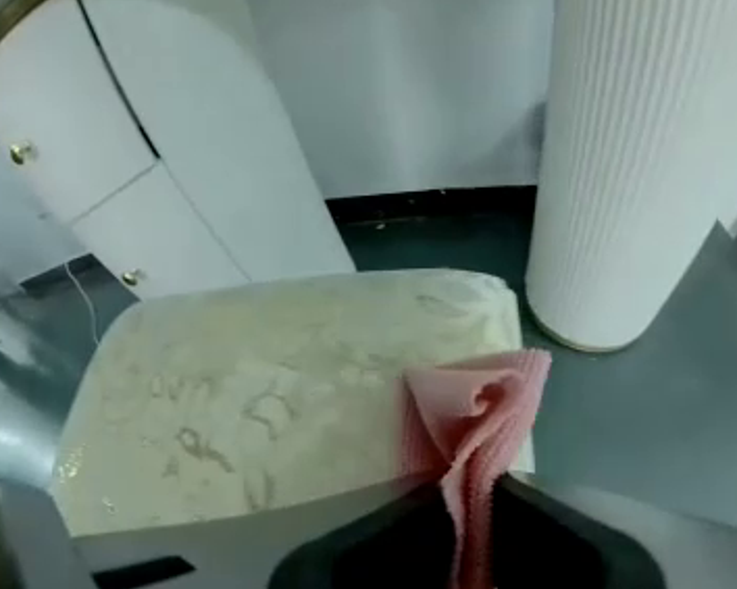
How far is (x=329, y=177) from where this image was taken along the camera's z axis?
87.1cm

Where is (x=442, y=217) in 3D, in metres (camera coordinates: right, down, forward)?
(0.207, -0.228, 0.887)

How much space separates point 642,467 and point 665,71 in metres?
0.588

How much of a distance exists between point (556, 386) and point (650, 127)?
453mm

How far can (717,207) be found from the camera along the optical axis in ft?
0.733

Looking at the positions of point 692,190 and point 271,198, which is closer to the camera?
point 692,190

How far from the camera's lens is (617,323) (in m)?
0.409

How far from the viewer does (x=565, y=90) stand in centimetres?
28.7

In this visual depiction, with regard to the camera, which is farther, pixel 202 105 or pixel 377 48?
pixel 377 48

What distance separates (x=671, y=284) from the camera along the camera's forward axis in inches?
12.97

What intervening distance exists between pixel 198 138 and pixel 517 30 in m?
0.614

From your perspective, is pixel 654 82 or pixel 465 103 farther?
pixel 465 103

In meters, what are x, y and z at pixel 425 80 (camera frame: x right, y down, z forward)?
(0.100, -0.478, 0.623)

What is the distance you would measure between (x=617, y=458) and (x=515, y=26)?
870 millimetres

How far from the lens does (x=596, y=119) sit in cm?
25.9

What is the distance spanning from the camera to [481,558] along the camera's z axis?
0.076 meters

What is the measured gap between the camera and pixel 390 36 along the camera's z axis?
0.571 metres

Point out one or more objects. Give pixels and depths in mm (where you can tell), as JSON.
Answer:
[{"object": "cloth", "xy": [473, 440]}, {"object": "ribbed white pillar", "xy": [688, 50], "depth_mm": 140}]
